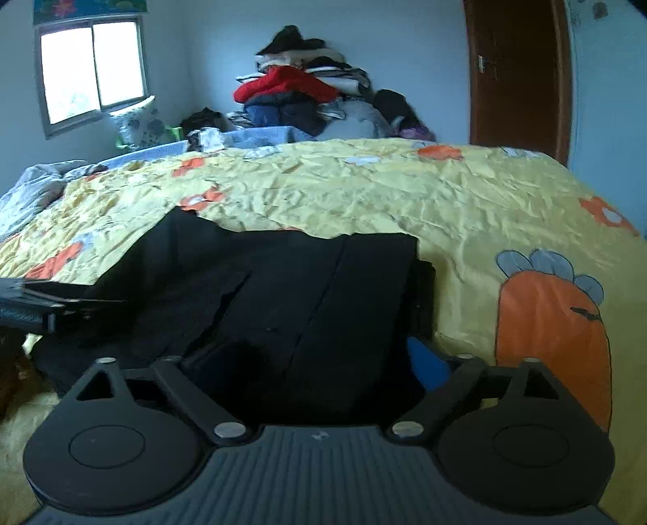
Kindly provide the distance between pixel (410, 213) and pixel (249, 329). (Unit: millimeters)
roughly 222 millimeters
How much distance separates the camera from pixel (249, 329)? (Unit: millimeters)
136 millimeters or so.
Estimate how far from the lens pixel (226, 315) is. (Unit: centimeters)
14.8 centimeters.
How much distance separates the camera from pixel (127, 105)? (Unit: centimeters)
The camera is 191.8 centimeters from pixel (127, 105).
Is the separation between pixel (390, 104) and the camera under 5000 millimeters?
Yes
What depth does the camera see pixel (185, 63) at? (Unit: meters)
It's 2.305 meters away.
